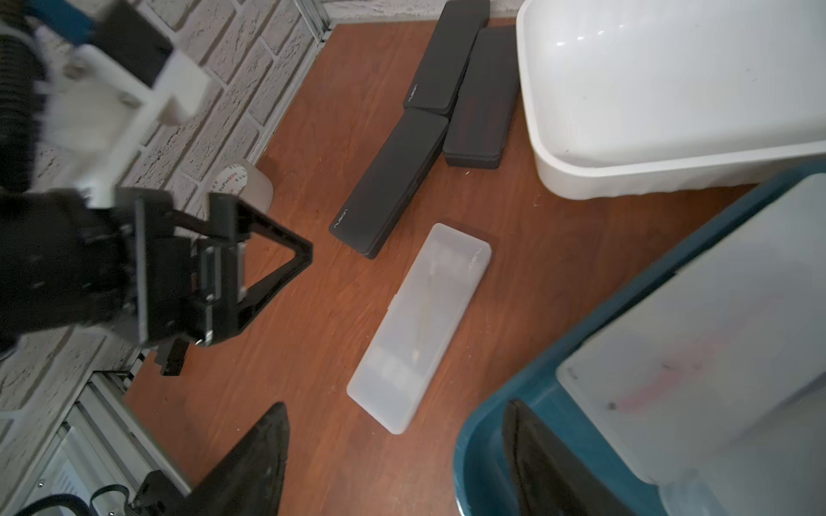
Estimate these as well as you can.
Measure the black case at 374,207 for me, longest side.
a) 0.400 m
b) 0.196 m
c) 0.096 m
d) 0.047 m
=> b
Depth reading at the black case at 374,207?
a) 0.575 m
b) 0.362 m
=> b
